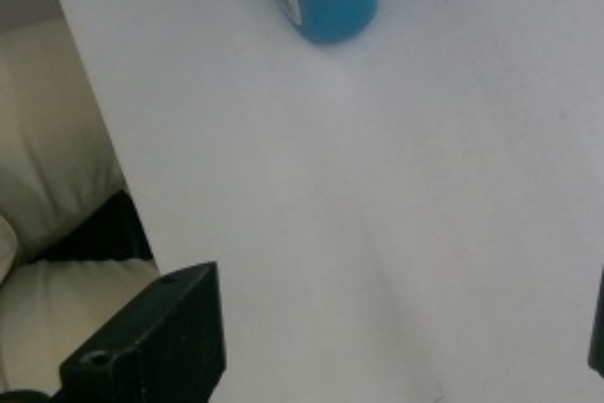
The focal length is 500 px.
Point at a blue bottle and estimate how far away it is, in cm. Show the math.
Position in the image: (328, 12)
Opposite edges: (289, 16), (371, 16)
Size in pixels = 371 - 289 = 82 px
Real size: about 4.0 cm
Depth = focal length * real size / size in pixels = 500 * 4.0 / 82 = 24.4 cm
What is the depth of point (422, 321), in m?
0.235
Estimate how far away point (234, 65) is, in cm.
25.5
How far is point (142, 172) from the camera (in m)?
0.250
